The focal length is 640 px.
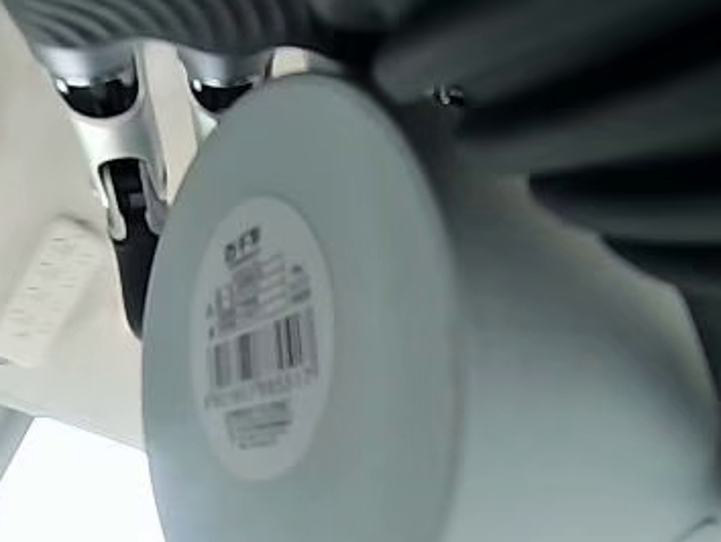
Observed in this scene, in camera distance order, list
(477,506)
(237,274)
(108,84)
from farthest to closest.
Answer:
(108,84)
(237,274)
(477,506)

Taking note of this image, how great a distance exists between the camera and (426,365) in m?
0.065

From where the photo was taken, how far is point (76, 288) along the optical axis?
85.4 centimetres

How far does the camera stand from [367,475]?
69mm

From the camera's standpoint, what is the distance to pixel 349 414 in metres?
0.072

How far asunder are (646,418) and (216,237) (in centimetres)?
6.5

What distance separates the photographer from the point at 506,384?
2.62 inches

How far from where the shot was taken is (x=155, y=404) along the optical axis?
0.107 m

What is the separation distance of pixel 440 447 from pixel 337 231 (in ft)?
0.093

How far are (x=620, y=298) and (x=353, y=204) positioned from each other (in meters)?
0.034

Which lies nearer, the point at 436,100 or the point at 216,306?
the point at 436,100

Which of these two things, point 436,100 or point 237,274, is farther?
point 237,274

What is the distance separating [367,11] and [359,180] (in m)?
0.017

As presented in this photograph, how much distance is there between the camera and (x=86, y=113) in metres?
0.131

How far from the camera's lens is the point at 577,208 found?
0.065 metres

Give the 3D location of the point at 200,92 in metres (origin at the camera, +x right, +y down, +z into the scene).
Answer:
(-0.030, -0.033, 0.126)

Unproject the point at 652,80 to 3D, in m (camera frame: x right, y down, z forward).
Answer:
(0.024, -0.015, 0.055)

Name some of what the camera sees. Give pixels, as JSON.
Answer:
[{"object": "white barcode sticker", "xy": [259, 337]}]
